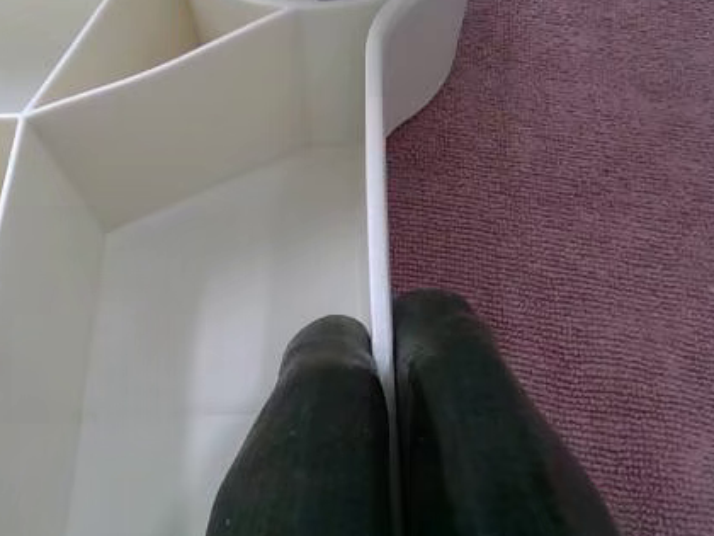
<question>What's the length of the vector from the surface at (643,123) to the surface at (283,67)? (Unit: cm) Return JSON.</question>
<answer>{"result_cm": 8.8}</answer>
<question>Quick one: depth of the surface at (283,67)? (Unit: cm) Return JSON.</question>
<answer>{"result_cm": 15.0}</answer>
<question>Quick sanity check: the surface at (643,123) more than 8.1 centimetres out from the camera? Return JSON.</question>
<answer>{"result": true}</answer>
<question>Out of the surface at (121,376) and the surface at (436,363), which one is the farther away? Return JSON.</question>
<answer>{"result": "surface at (121,376)"}</answer>
